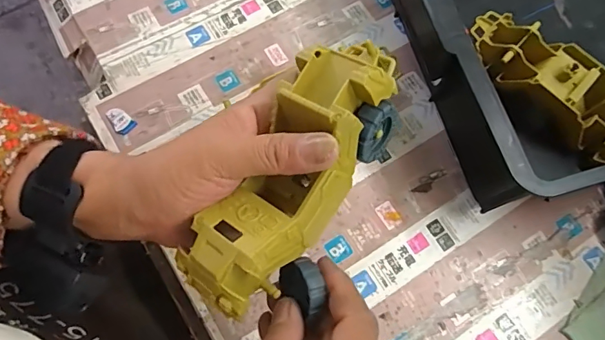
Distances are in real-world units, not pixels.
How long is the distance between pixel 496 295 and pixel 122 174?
318mm

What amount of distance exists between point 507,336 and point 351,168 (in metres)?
0.23

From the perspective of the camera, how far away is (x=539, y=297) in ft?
1.26

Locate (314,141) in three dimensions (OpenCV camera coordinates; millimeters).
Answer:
(6, -15, 235)

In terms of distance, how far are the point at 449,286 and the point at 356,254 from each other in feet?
0.27

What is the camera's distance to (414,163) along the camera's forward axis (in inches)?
16.38

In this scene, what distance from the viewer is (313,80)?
10.21 inches

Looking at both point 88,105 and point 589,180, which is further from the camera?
point 88,105

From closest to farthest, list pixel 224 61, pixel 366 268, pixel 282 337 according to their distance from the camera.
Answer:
1. pixel 282 337
2. pixel 366 268
3. pixel 224 61

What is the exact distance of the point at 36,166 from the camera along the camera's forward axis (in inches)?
10.27

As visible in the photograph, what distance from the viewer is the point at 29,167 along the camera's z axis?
10.26 inches

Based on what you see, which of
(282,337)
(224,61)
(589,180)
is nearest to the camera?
(282,337)

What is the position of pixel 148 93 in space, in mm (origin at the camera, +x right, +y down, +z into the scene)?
(-146, -73, 421)

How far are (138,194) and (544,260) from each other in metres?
0.35

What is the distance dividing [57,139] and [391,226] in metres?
0.27

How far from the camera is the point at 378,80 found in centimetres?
24.1

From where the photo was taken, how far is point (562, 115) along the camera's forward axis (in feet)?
1.37

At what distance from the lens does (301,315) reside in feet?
0.84

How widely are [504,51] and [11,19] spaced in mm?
1378

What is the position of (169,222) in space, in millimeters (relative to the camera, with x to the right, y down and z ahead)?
(-75, 30, 249)

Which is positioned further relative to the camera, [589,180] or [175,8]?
[175,8]

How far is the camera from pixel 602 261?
15.72 inches
